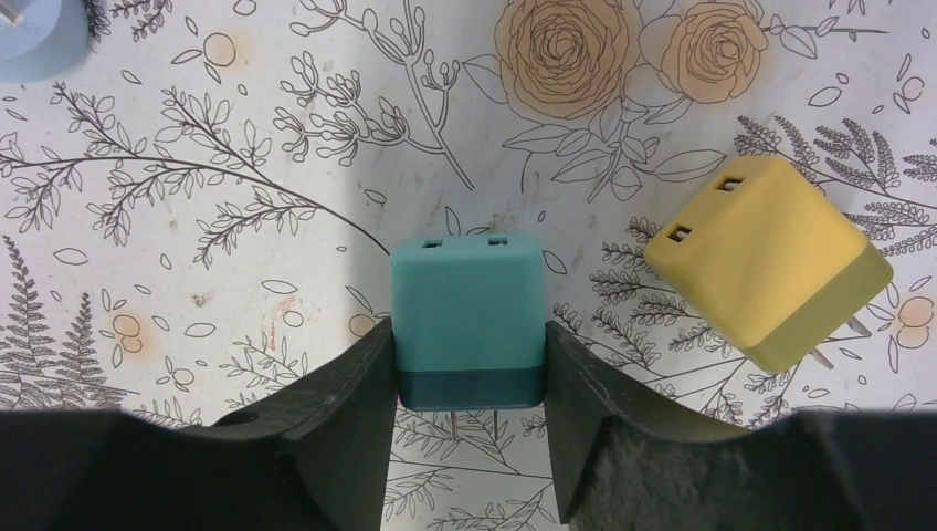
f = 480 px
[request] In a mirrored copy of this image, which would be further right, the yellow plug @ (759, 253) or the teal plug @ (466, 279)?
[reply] the teal plug
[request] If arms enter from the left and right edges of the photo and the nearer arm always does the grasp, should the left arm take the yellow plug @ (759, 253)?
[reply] no
